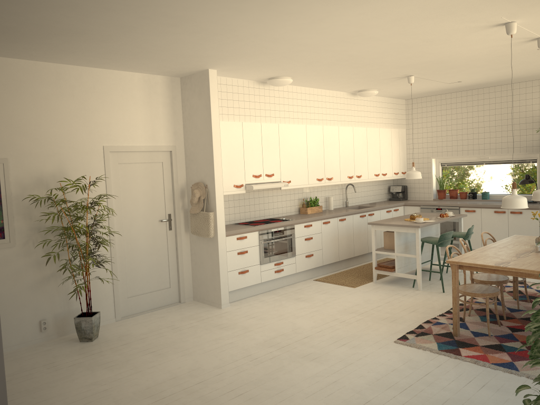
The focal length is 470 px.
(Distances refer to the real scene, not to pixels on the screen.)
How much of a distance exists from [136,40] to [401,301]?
13.6 ft

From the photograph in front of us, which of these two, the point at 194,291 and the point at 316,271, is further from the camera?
the point at 316,271

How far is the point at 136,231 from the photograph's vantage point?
5633mm

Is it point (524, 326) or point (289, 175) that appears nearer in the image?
point (524, 326)

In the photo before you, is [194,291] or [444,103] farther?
[444,103]

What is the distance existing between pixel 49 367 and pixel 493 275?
4544 millimetres

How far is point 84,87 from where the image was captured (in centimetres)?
514

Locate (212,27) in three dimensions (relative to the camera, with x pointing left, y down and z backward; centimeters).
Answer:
(48, -145, -395)

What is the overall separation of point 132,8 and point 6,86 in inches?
79.4

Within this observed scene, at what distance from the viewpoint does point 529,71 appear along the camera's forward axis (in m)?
6.75

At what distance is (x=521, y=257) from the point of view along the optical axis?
4359mm

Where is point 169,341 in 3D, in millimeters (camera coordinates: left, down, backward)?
(1019, 1436, -4717)

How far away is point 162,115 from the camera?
5818mm

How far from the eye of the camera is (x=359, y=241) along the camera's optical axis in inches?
307

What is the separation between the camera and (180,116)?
19.7 feet

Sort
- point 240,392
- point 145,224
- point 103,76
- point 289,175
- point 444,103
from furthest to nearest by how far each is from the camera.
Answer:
1. point 444,103
2. point 289,175
3. point 145,224
4. point 103,76
5. point 240,392

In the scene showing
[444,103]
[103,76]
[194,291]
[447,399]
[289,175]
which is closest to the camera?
[447,399]

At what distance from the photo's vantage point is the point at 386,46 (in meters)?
4.87

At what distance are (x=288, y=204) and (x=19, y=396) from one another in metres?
4.60

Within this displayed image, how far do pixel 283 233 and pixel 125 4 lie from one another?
3.91 m

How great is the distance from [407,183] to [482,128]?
1741 mm

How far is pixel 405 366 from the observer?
3889 millimetres

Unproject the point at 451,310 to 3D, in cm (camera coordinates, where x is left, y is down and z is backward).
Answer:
(-201, 124, -519)
